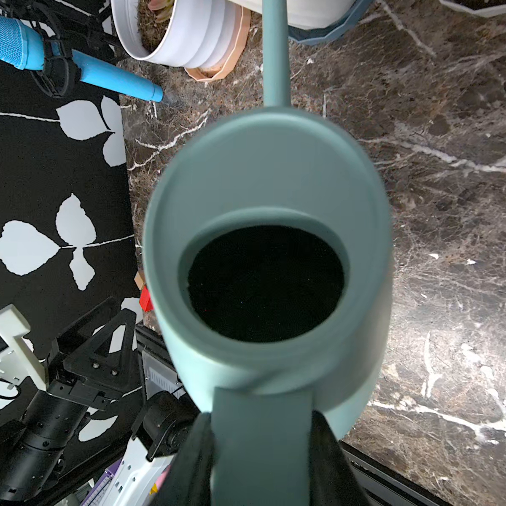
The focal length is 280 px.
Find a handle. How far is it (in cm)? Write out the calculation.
Location: (267, 469)
Edges: (215, 447), (308, 448)
Apparent span = sqrt((308 - 215)**2 + (448 - 447)**2) = 93 px
True span ~ 2.3 cm
Depth = focal length * true span / apparent span = 280 * 2.3 / 93 = 6.9 cm
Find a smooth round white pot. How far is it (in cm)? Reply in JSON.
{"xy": [202, 20], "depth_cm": 31.3}
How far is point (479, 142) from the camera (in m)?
0.244
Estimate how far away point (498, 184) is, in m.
0.241
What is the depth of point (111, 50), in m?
0.500
